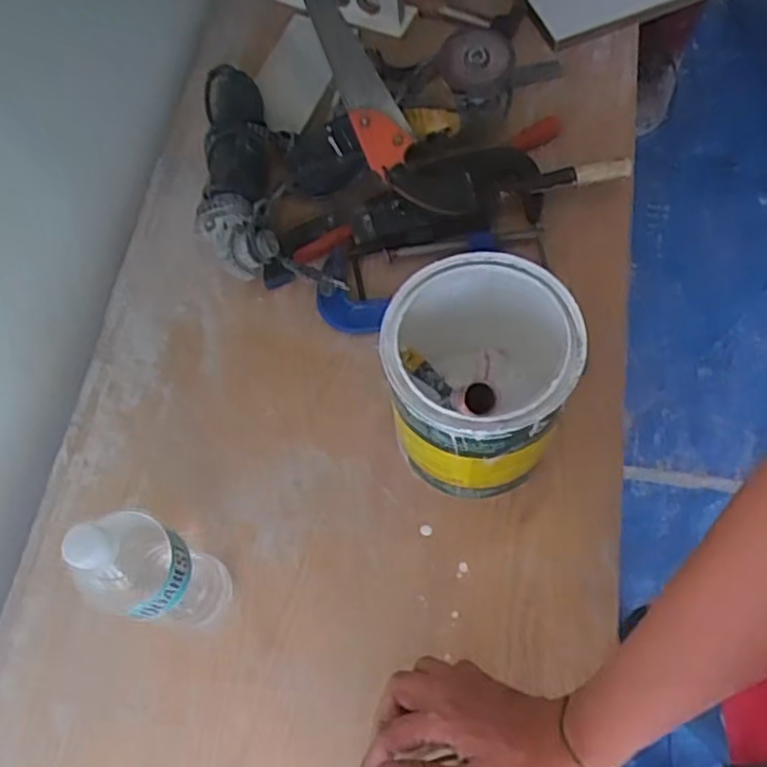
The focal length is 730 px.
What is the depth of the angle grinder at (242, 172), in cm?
87.7
